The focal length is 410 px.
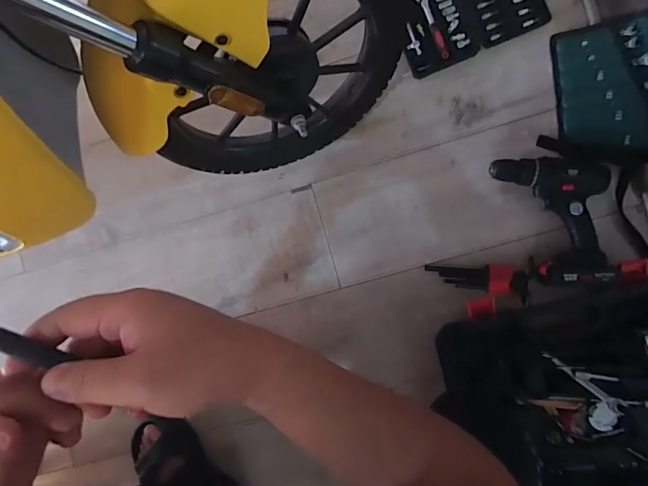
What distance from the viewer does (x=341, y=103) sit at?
0.645 meters

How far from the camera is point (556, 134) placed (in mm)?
665

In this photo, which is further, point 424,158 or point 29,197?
point 424,158

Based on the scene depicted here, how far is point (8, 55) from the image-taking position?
434 millimetres

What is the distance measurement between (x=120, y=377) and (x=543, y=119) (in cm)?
71.7

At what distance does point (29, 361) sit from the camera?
0.229 meters

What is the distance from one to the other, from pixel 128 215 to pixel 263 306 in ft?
1.010

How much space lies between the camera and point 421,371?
708mm

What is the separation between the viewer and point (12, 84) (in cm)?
45.2

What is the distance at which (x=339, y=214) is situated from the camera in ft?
2.411

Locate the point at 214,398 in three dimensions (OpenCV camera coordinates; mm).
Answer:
(-58, 83, 223)

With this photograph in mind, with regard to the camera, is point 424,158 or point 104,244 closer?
point 424,158

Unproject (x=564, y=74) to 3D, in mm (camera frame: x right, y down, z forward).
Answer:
(406, -283, 654)

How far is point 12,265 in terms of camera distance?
0.812 meters

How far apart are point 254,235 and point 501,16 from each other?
0.572 m

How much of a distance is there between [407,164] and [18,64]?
555 millimetres

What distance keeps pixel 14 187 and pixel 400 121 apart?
1.833 ft

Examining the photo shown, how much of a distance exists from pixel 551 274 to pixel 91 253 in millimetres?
820

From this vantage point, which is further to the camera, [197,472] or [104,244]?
[104,244]

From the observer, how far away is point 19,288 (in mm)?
826

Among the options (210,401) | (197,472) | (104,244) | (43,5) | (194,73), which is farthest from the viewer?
(104,244)

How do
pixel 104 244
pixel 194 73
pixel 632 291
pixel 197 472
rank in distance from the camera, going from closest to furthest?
pixel 194 73, pixel 632 291, pixel 197 472, pixel 104 244

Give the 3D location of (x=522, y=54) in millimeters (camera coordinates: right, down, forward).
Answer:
(336, -318, 659)
